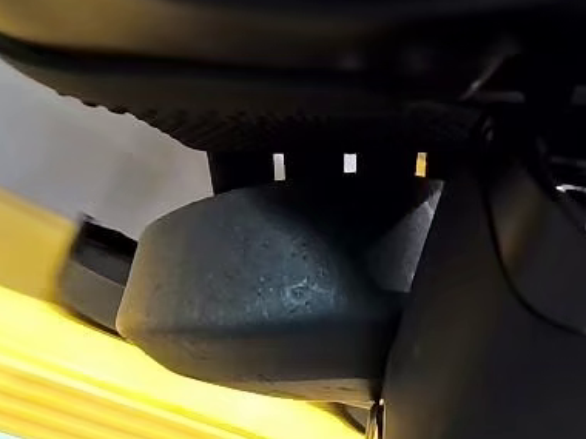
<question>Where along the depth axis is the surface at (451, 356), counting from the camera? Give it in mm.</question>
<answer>68</answer>
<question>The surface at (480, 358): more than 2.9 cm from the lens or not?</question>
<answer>Yes.</answer>
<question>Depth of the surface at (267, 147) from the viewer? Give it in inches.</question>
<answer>3.6</answer>
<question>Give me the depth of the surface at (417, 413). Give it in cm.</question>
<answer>7.7</answer>
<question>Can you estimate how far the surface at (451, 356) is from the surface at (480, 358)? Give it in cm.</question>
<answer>0.5</answer>
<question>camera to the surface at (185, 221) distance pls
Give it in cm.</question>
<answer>10.9</answer>
